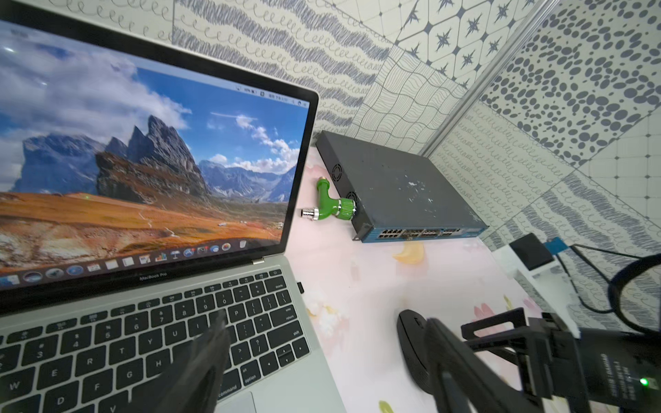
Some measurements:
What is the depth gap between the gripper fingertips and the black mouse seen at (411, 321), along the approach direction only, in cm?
roughly 17cm
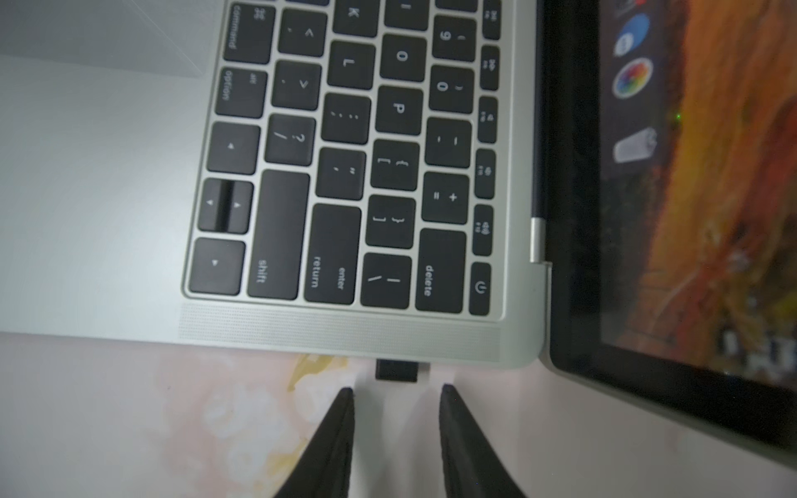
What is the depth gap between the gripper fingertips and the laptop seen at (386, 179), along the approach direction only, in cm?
roughly 3cm
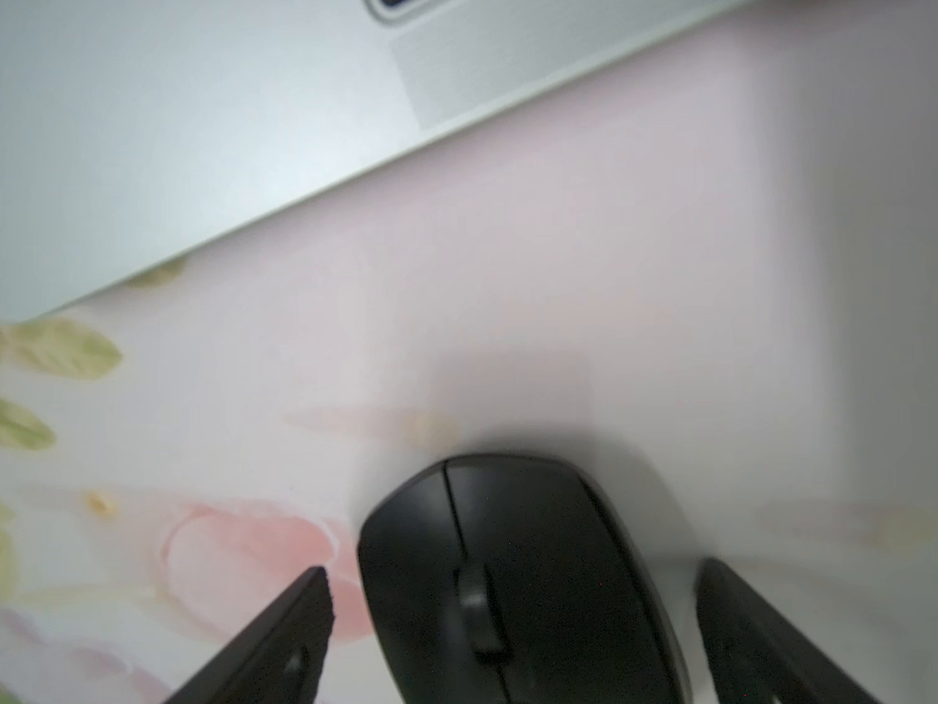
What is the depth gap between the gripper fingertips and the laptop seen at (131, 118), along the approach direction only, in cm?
roughly 1cm
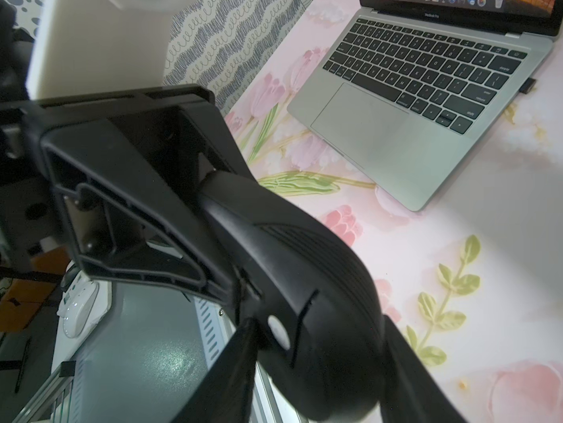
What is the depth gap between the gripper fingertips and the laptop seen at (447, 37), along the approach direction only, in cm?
roughly 32cm
